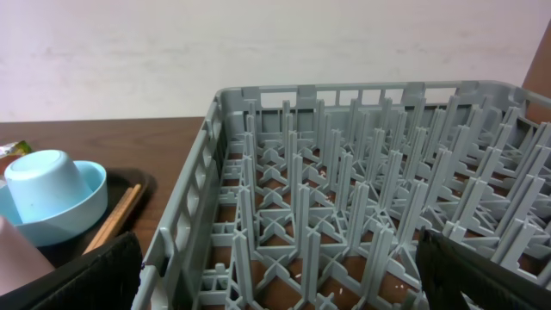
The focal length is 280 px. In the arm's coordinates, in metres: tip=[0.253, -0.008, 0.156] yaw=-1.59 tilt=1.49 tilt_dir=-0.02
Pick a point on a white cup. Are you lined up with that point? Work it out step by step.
White cup: at (48, 188)
Spot straight below the gripper: below the picture
Offset right in the picture ~ -0.238 m
Offset up in the picture ~ 0.166 m
Picture right, in the arm's axes = (cos(yaw), sin(yaw)) = (cos(-1.59), sin(-1.59)) = (-0.019, -1.000)
Picture up, in the arm's axes = (-sin(yaw), cos(yaw)) = (1.000, -0.019)
Move = offset right * picture right + offset up * picture up = -0.238 * (-0.019, -1.000) + 0.166 * (1.000, -0.019) = (0.171, 0.235) m
Target = tip + move = (0.253, -0.008) + (0.171, 0.235) = (0.424, 0.227) m
Length of the move = sqrt(0.171**2 + 0.235**2) = 0.291 m
Lined up (within 0.02 m)? 0.291 >= 0.02, so no
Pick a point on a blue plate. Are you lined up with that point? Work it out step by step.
Blue plate: at (48, 232)
Spot straight below the gripper: below the picture
Offset right in the picture ~ -0.245 m
Offset up in the picture ~ 0.148 m
Picture right, in the arm's axes = (cos(yaw), sin(yaw)) = (cos(-1.59), sin(-1.59)) = (-0.019, -1.000)
Picture up, in the arm's axes = (-sin(yaw), cos(yaw)) = (1.000, -0.019)
Move = offset right * picture right + offset up * picture up = -0.245 * (-0.019, -1.000) + 0.148 * (1.000, -0.019) = (0.153, 0.242) m
Target = tip + move = (0.253, -0.008) + (0.153, 0.242) = (0.406, 0.234) m
Length of the move = sqrt(0.153**2 + 0.242**2) = 0.286 m
Lined up (within 0.02 m)? 0.286 >= 0.02, so no
